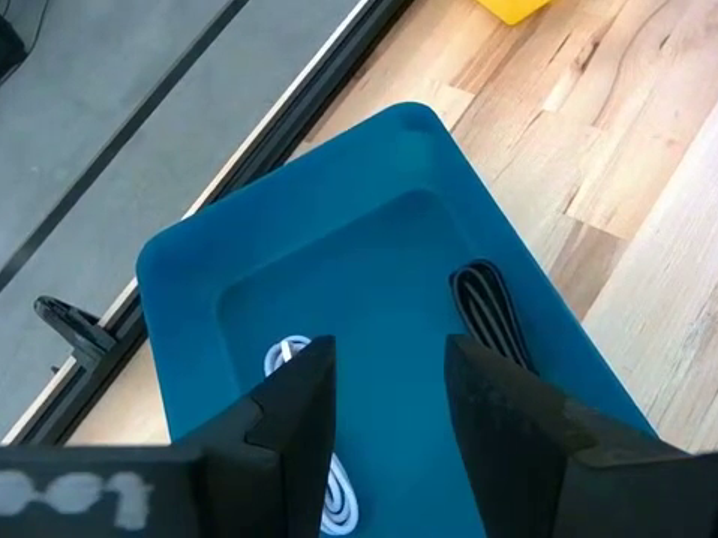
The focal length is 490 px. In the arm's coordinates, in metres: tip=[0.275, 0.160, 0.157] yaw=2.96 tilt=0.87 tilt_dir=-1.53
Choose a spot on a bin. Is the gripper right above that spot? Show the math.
Bin: pixel (320, 240)
Spot straight below the gripper: (454, 454)
Offset right in the picture: about -0.074 m
Offset up in the picture: about 0.135 m
Picture right, in the arm's axes = (cos(yaw), sin(yaw)) = (cos(2.96), sin(2.96)) = (-0.984, 0.181)
Picture up, in the arm's axes = (-sin(yaw), cos(yaw)) = (-0.181, -0.984)
Move = offset right * picture right + offset up * picture up = -0.074 * (-0.984, 0.181) + 0.135 * (-0.181, -0.984) = (0.048, -0.146) m
New position = tip + move = (0.275, 0.160) + (0.048, -0.146) = (0.323, 0.014) m
Distance to move = sqrt(0.048^2 + (-0.146)^2) = 0.154 m
Lined up (within 0.02 m)? 0.154 >= 0.02, so no
